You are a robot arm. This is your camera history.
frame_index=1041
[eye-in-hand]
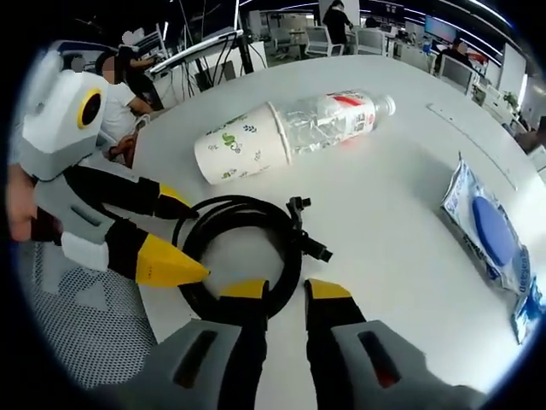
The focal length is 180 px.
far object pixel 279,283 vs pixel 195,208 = pixel 195,208
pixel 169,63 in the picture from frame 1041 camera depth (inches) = 10.7
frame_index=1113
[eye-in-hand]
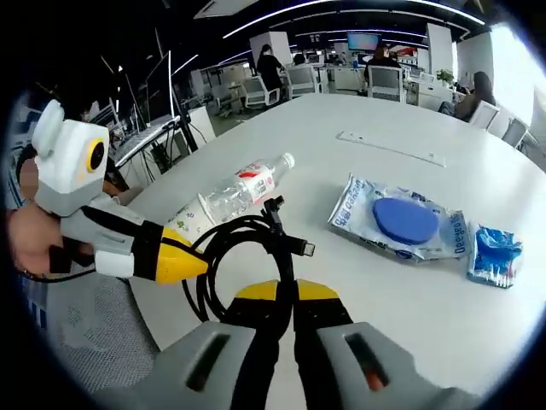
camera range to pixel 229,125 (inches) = 133.0
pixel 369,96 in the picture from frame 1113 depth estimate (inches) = 76.4
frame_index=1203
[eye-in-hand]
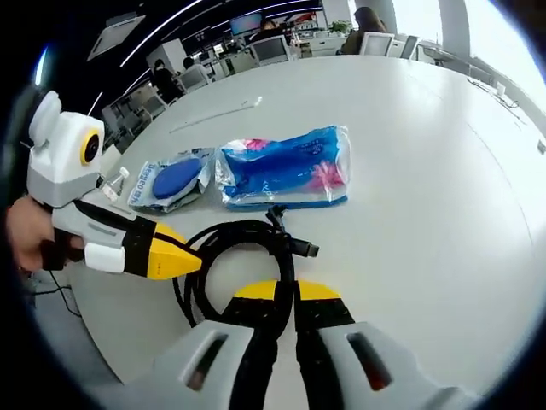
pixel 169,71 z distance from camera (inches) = 88.8
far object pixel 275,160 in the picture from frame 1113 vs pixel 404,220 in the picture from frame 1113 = pixel 275,160 in the picture from frame 1113
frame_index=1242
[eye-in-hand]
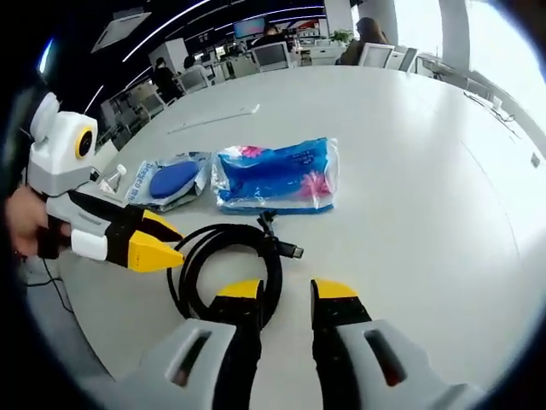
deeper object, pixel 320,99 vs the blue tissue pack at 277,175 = pixel 320,99
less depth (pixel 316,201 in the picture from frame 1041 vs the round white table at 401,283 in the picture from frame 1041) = round white table at 401,283 in the picture from frame 1041
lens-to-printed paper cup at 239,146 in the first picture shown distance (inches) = 5.7
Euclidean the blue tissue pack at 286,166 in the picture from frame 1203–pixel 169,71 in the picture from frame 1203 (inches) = 151.6
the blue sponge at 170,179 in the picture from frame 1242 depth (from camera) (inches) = 9.9
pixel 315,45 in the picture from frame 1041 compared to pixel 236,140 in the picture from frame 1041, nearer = pixel 236,140 in the picture from frame 1041
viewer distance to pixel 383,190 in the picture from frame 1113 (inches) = 10.3
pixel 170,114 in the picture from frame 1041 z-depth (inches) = 13.9
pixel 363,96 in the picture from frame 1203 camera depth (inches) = 11.5
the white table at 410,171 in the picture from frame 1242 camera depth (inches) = 7.5
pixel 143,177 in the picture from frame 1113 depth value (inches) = 54.1
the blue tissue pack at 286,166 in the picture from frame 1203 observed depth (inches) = 7.2
